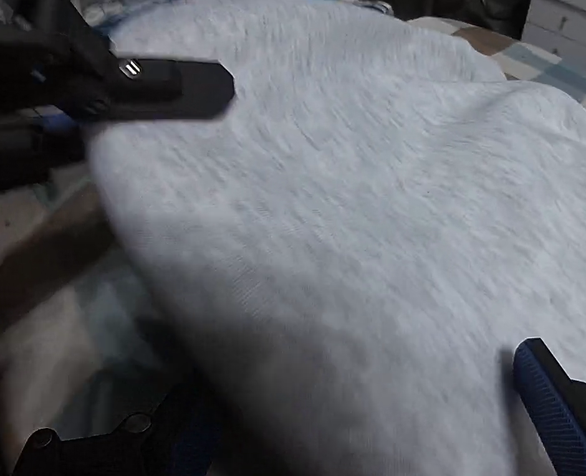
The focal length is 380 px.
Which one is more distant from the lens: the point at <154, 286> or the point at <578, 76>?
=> point at <578, 76>
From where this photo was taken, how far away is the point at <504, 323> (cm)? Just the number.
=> 11.3
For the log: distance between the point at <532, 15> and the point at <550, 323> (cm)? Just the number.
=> 170.5
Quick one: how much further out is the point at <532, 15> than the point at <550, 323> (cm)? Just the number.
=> 107.3
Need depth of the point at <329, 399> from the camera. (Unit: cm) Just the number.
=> 9.2
